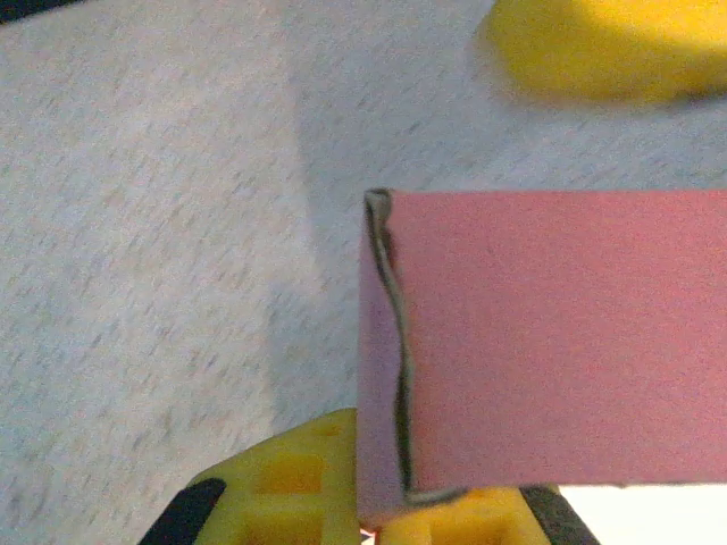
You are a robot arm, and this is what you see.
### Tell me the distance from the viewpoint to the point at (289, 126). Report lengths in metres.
Around 0.269m

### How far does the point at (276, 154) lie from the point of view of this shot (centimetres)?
Around 25.6cm

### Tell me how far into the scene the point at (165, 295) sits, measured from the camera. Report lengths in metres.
Around 0.204m

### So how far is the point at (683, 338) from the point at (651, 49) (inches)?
Around 1.8in

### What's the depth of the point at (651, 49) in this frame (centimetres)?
Around 6.5cm

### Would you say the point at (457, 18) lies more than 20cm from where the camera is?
Yes

